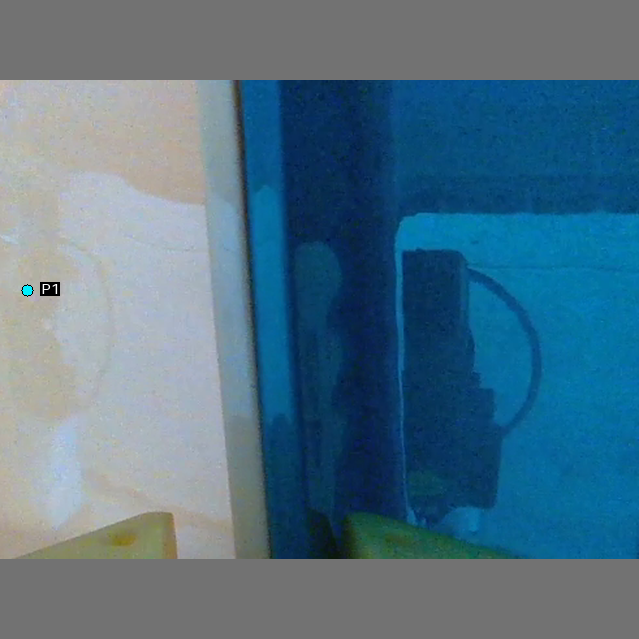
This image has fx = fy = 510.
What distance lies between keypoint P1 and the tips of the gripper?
10.6 centimeters

